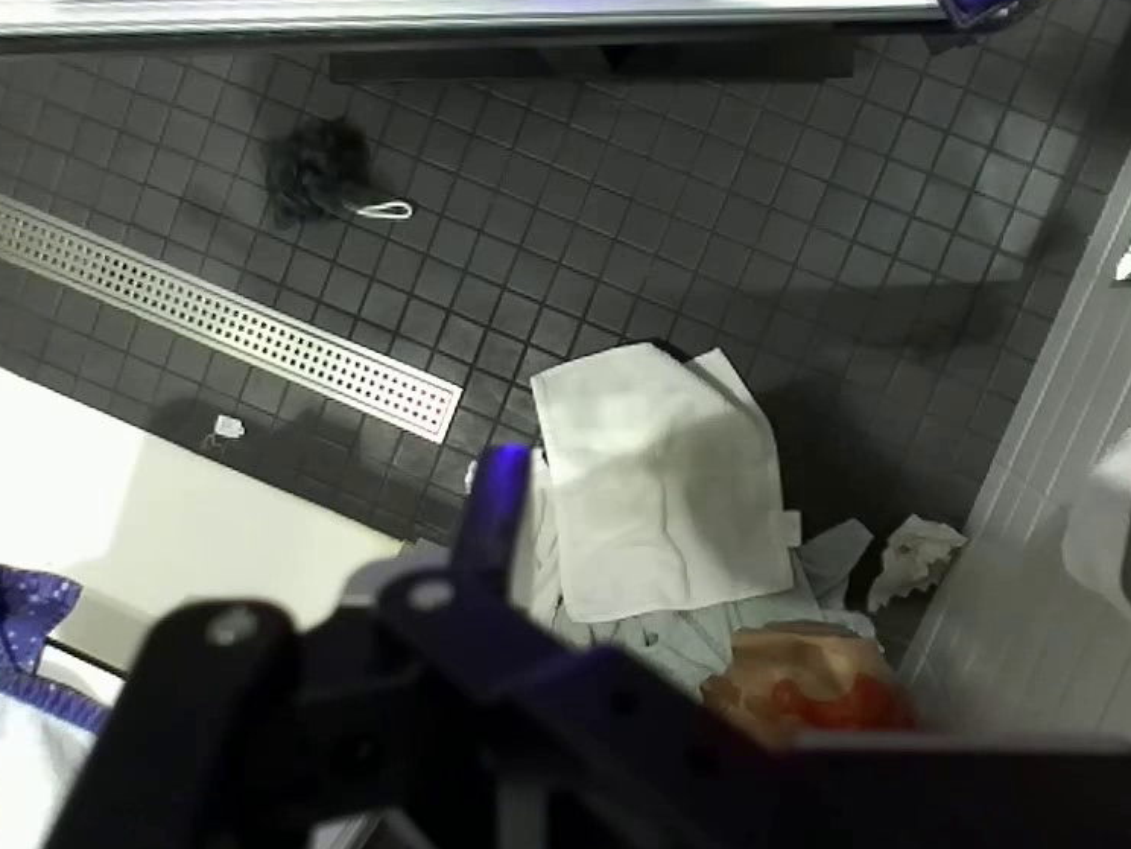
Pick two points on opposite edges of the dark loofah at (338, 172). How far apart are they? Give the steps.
Actual size ≈ 11.7 cm
Edge pixels: (335, 119), (341, 218)
Apparent size = √((341 - 335)² + (218 - 119)²) = 99 px
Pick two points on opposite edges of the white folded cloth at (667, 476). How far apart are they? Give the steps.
Actual size ≈ 31.1 cm
Edge pixels: (648, 343), (688, 610)
Apparent size = √((688 - 648)² + (610 - 343)²) = 270 px
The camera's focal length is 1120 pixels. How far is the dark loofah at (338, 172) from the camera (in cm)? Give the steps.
Depth = focal length · actual size / apparent size = 1120 · 11.7 / 99 = 132.4 cm
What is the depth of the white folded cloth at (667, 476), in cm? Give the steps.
Depth = focal length · actual size / apparent size = 1120 · 31.1 / 270 = 129.0 cm
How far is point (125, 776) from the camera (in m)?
0.087
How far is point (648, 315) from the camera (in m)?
1.329
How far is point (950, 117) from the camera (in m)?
1.288
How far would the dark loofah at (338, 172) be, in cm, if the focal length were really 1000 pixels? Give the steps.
Depth = focal length · actual size / apparent size = 1000 · 11.7 / 99 = 118.2 cm
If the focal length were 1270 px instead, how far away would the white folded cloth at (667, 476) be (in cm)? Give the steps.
Depth = focal length · actual size / apparent size = 1270 · 31.1 / 270 = 146.3 cm
